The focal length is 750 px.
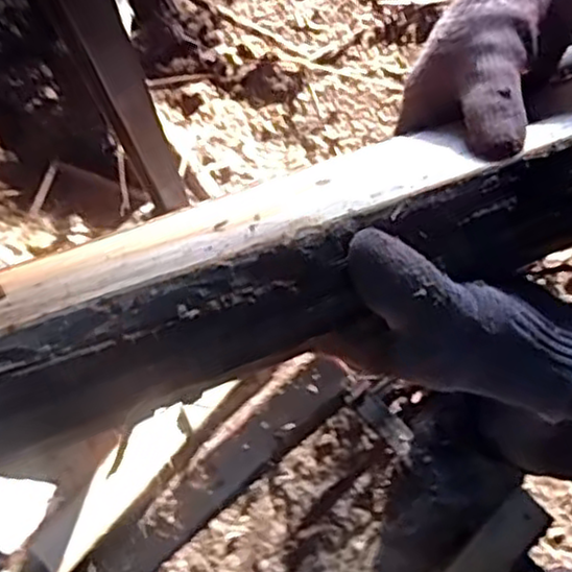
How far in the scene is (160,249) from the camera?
36.6 centimetres

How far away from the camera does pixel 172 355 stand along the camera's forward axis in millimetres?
334

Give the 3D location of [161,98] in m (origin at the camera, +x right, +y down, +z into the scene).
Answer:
(-0.220, -0.332, 1.317)

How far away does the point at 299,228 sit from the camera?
351mm

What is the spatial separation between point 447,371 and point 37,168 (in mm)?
1071

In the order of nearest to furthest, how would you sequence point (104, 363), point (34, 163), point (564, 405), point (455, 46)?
point (104, 363), point (564, 405), point (455, 46), point (34, 163)

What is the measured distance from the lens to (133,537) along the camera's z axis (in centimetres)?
96.9

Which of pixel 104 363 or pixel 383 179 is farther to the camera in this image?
pixel 383 179

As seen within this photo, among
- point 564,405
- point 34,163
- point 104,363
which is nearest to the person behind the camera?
point 104,363

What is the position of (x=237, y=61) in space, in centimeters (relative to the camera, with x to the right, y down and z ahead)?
(-8.7, -40.7, 134.0)

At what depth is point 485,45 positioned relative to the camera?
1.264ft

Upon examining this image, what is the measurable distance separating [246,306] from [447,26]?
0.200 metres

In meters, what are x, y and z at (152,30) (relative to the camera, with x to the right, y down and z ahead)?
(-0.236, -0.455, 1.322)

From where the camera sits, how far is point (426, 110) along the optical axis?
0.423 meters

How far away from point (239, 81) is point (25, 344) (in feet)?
3.550

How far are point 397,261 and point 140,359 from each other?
0.397 ft

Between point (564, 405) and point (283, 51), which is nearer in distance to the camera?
point (564, 405)

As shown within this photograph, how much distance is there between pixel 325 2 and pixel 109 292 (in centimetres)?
115.5

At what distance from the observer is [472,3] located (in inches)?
15.82

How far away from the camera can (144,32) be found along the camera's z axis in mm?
1318

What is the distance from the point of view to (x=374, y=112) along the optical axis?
132.3cm

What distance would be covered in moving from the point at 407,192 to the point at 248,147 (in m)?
0.978

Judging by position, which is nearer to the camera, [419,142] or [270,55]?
[419,142]
